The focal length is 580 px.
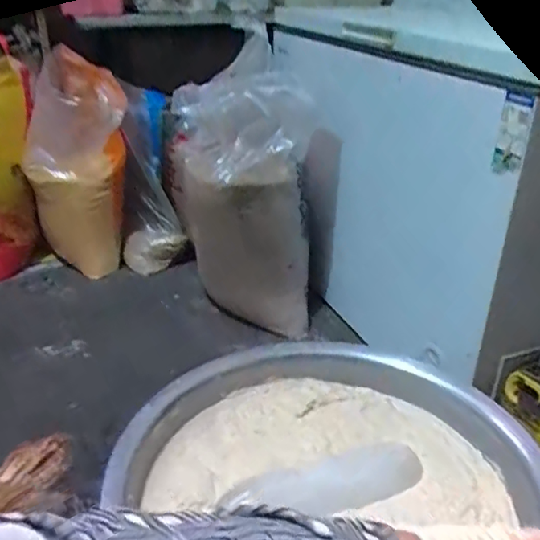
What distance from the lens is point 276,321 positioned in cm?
163.5

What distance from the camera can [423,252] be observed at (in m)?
1.80

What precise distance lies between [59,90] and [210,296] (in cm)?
69.7

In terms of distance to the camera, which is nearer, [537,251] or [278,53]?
[537,251]

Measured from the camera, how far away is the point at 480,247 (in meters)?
1.80

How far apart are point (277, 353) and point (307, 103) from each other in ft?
2.52

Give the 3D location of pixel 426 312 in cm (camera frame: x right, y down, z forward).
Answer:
(50.3, 13.8, 185.8)

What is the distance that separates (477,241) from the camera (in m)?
1.80

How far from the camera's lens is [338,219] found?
1.67 m

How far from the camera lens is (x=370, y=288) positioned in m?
1.81

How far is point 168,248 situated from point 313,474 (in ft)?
4.36

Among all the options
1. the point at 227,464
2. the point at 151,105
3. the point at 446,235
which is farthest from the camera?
the point at 446,235

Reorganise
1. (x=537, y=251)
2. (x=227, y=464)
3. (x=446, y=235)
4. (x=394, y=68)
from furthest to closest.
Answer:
(x=446, y=235) → (x=394, y=68) → (x=537, y=251) → (x=227, y=464)

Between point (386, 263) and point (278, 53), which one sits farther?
point (386, 263)

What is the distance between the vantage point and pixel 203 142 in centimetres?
151.3

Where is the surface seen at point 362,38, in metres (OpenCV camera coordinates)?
(0.207, -0.516, 1.290)

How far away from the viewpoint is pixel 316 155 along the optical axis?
156.7 centimetres

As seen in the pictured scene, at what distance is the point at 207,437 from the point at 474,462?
37.2cm

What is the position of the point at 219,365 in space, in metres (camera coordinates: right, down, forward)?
(-0.079, 0.150, 0.909)

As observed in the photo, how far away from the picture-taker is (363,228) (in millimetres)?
1726

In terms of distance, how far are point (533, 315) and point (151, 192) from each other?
3.975 ft

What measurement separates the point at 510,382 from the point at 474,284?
688mm

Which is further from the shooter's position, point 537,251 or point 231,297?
point 231,297
